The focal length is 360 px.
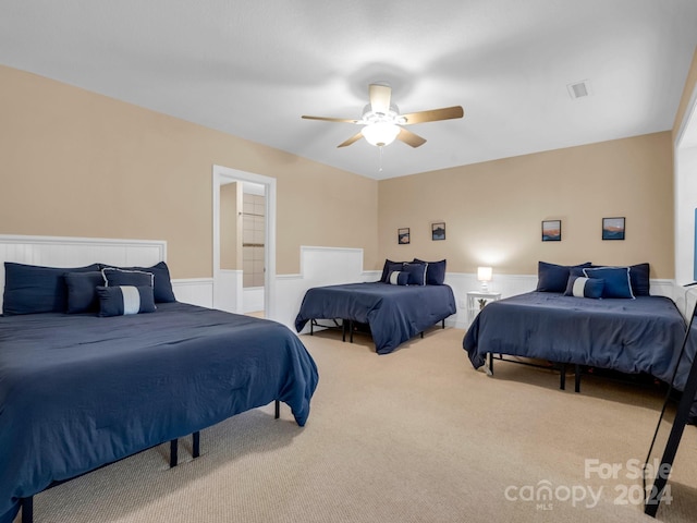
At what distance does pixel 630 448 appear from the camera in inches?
80.4

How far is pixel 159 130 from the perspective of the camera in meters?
3.63

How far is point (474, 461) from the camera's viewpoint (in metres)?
1.91

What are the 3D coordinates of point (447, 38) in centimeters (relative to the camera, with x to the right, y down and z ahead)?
(66, -150, 239)

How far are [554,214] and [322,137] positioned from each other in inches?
127

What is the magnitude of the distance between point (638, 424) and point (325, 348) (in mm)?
2930

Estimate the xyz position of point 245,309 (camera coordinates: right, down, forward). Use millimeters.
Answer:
(-1922, 905, 6641)

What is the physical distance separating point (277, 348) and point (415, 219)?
446 centimetres

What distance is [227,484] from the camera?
1.72 meters

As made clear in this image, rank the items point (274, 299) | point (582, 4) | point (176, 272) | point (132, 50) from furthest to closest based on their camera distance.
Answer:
point (274, 299)
point (176, 272)
point (132, 50)
point (582, 4)

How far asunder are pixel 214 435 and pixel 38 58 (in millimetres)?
3043

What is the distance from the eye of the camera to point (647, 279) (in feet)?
13.1

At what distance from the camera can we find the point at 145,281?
116 inches

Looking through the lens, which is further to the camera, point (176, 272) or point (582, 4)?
point (176, 272)

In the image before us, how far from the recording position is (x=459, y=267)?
5633 millimetres

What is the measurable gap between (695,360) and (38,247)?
14.1ft

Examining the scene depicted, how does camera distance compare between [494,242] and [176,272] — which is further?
[494,242]

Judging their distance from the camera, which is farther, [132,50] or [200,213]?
[200,213]

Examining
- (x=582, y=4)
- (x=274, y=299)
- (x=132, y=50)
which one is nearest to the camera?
(x=582, y=4)

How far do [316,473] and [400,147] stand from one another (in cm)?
406

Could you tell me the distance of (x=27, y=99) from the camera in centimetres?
287

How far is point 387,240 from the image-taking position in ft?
21.3

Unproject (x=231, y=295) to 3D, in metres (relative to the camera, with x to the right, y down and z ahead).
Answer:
(-2.17, 0.64, 6.60)
